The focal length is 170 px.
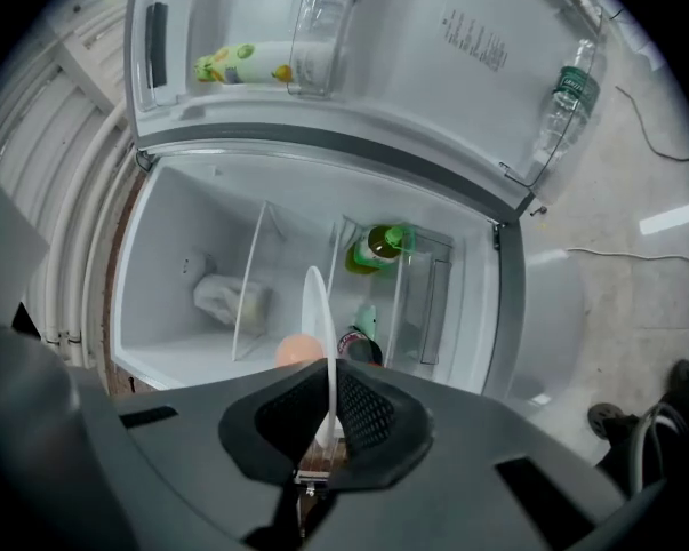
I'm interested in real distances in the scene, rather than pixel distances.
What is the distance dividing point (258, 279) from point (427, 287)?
59.3cm

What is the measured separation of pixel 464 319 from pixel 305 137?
470mm

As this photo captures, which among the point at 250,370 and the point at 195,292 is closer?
the point at 250,370

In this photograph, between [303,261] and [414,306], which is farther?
[303,261]

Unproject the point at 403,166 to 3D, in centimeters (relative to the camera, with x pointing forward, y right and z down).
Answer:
(23.0, 9.0, -16.4)

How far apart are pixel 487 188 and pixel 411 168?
0.460ft

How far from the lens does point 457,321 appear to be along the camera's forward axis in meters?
0.370

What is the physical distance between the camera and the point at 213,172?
0.279 metres

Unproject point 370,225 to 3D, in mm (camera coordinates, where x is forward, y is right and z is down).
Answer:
(456, 71, -135)

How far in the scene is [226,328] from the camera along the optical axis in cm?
52.6

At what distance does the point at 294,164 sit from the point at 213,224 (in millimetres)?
387

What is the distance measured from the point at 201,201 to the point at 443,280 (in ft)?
2.284

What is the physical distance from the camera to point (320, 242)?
677 millimetres

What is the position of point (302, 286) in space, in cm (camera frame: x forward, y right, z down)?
(66.2, -16.6, 4.2)

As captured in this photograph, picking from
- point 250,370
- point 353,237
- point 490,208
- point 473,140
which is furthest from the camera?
point 353,237

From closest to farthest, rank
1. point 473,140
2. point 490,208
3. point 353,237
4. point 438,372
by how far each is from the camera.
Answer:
point 473,140, point 490,208, point 438,372, point 353,237

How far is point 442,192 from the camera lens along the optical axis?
26.7cm

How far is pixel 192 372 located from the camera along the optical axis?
246 millimetres

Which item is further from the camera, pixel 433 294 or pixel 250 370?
pixel 433 294

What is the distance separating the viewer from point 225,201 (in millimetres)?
408

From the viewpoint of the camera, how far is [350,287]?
67.5 cm

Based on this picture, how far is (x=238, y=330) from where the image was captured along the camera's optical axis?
1.183ft

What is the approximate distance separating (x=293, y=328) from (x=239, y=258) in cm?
35.3
